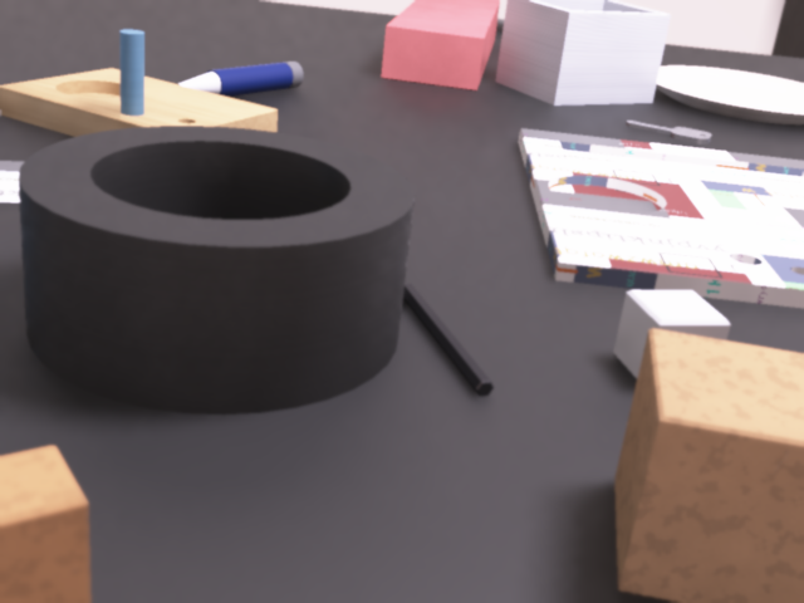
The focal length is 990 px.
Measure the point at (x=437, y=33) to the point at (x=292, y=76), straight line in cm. 11.5 centimeters
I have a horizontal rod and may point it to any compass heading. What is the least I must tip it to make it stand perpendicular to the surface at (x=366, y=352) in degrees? 0°
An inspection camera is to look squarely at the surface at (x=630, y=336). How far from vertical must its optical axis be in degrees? 90°
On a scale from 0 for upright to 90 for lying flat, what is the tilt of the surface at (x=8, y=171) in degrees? 90°
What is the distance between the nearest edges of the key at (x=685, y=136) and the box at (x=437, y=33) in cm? 10.9 centimeters
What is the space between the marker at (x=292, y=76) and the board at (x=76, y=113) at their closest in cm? 0.7 centimeters
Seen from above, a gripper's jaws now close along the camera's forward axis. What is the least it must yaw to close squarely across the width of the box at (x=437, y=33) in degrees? 82°
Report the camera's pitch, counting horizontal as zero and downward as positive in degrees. 24°
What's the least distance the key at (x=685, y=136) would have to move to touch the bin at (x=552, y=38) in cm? 5.3 centimeters
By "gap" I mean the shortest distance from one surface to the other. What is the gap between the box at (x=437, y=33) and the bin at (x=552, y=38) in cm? 1.1 centimeters
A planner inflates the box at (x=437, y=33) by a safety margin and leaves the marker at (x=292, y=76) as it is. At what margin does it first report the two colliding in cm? 7.9 centimeters
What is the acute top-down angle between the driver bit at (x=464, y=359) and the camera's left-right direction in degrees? 71°
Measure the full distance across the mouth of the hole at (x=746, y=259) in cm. 1.3 centimeters
